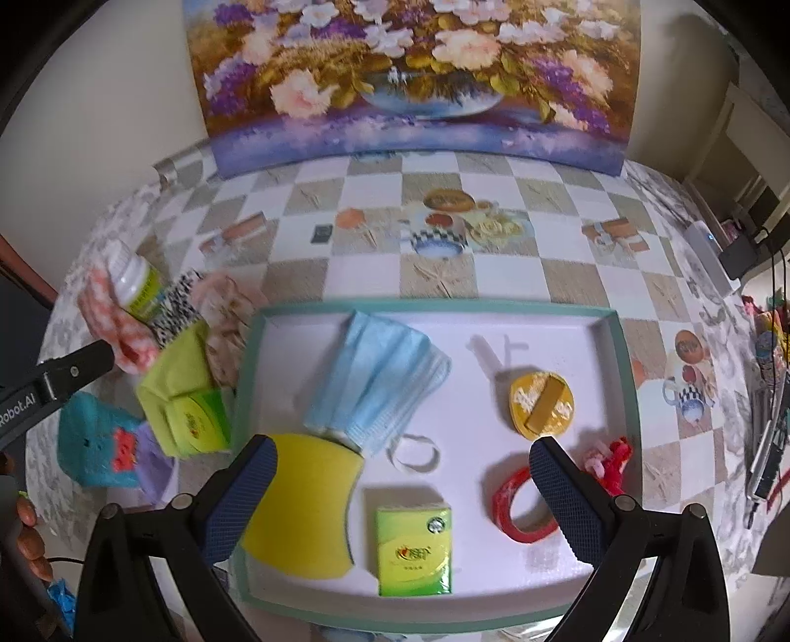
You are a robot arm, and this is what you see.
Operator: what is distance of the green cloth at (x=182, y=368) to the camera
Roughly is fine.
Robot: 21 cm
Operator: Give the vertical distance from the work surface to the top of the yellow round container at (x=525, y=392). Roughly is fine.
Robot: 2 cm
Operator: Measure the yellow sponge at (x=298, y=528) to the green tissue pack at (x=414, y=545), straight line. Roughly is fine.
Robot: 7 cm
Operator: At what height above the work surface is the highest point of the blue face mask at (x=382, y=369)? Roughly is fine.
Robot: 3 cm
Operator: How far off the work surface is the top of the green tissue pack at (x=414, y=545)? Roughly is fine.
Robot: 3 cm
